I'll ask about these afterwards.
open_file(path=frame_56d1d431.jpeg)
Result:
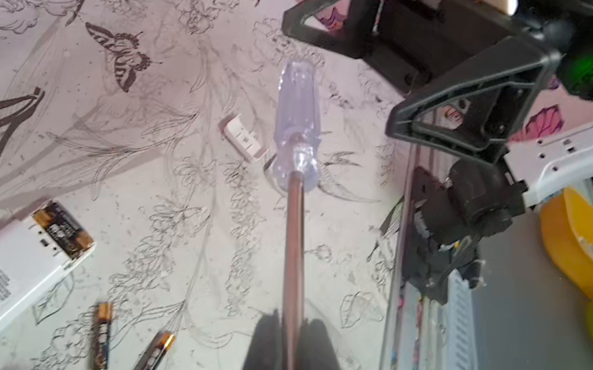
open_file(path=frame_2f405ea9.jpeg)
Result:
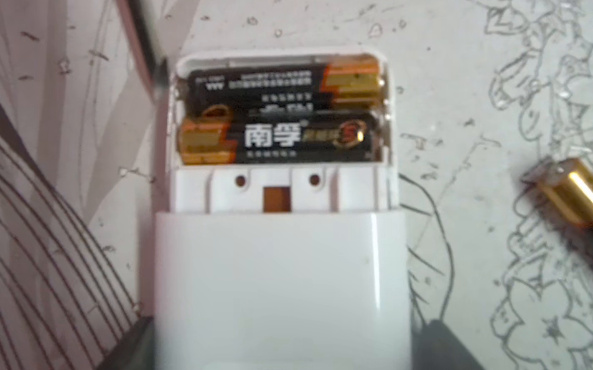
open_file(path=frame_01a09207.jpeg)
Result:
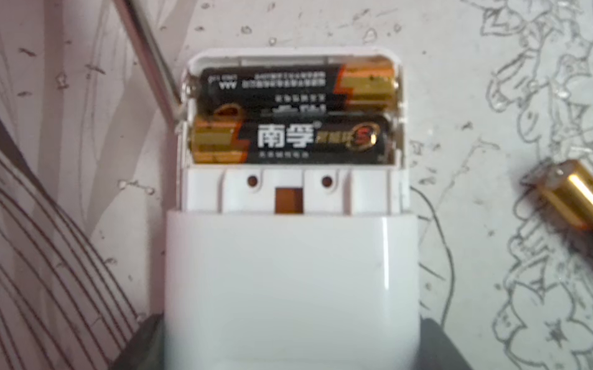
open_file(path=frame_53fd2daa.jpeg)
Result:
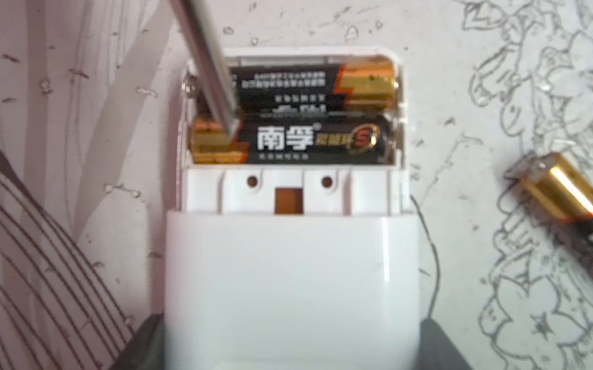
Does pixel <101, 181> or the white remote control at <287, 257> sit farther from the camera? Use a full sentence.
Of pixel <101, 181> and the white remote control at <287, 257>, the one farther from the camera is pixel <101, 181>.
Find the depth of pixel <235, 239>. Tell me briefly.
The distance from the camera to pixel <235, 239> is 8.9 centimetres.
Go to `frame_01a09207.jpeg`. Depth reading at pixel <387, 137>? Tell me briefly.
Measured from the camera, pixel <387, 137> is 8.9 centimetres away.
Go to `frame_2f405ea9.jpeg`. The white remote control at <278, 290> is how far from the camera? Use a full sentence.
The white remote control at <278, 290> has a depth from the camera of 8.7 centimetres.
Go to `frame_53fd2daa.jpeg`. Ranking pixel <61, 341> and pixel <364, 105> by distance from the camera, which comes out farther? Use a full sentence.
Of pixel <61, 341> and pixel <364, 105>, the more remote from the camera is pixel <61, 341>.
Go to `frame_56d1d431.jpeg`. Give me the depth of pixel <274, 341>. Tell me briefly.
In camera coordinates, pixel <274, 341> has a depth of 9.0 centimetres.
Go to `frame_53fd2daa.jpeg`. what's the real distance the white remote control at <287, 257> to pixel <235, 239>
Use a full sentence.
The segment joining the white remote control at <287, 257> and pixel <235, 239> has a length of 1.1 centimetres.
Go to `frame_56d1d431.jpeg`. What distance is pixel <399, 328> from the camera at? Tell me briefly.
Pixel <399, 328> is at a depth of 51.7 centimetres.
